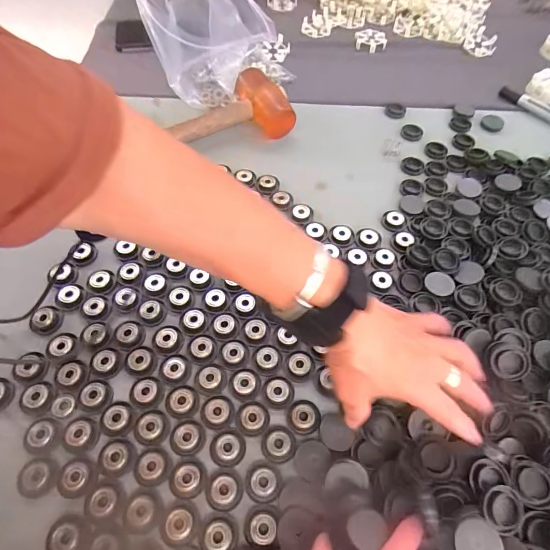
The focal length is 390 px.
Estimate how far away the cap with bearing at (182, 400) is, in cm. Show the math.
Edge pixels: (165, 402), (198, 402)
Physical size: about 3.2 cm
Apparent size = 198 - 165 = 33 px
Depth = focal length * physical size / apparent size = 390 * 3.2 / 33 = 37.8 cm
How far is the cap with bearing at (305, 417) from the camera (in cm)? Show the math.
Edge pixels: (303, 400), (303, 435)
Physical size: about 3.3 cm
Apparent size = 435 - 400 = 35 px
Depth = focal length * physical size / apparent size = 390 * 3.3 / 35 = 36.8 cm
